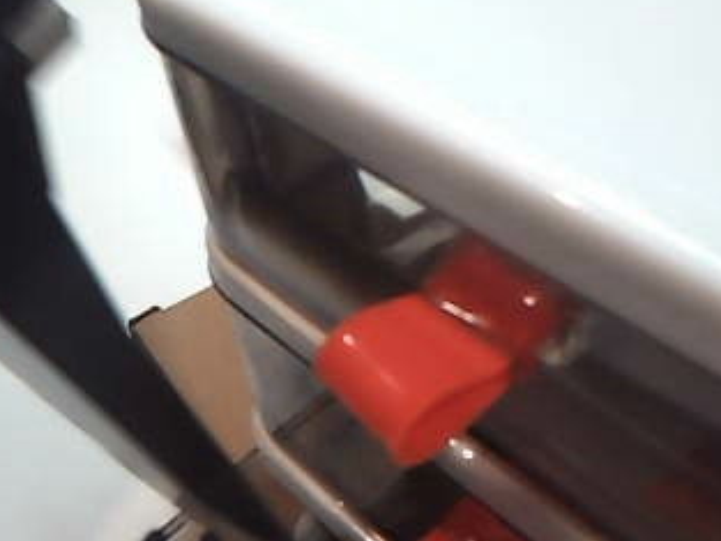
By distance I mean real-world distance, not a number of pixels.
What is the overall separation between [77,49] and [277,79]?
48.9cm

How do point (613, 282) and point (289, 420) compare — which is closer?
point (613, 282)

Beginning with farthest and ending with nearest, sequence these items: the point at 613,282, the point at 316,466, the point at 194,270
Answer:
the point at 194,270 > the point at 316,466 > the point at 613,282

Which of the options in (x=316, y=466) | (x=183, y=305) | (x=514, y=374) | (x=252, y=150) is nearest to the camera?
(x=514, y=374)

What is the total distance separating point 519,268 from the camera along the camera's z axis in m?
0.114

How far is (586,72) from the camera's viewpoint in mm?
113

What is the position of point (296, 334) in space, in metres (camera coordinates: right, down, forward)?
(-0.010, 0.010, 0.161)

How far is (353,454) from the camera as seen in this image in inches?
7.34

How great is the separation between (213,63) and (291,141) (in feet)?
0.050

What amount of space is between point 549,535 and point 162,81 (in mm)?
455

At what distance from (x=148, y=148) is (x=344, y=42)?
403 mm

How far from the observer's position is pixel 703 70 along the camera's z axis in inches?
4.37

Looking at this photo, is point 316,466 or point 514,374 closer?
point 514,374

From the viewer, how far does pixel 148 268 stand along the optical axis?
1.476 ft

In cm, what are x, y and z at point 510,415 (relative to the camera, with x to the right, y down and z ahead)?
(1.8, 1.8, 13.2)

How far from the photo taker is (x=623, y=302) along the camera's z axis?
0.102 meters

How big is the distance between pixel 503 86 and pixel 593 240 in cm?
2.2

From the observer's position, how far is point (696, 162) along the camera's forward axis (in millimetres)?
102

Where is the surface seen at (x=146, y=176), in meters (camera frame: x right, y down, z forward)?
(-0.103, -0.045, 0.495)

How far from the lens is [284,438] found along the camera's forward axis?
0.199m

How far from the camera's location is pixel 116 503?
37.1 centimetres

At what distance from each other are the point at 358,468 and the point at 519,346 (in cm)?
7.3

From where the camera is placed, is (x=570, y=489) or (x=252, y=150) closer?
(x=570, y=489)
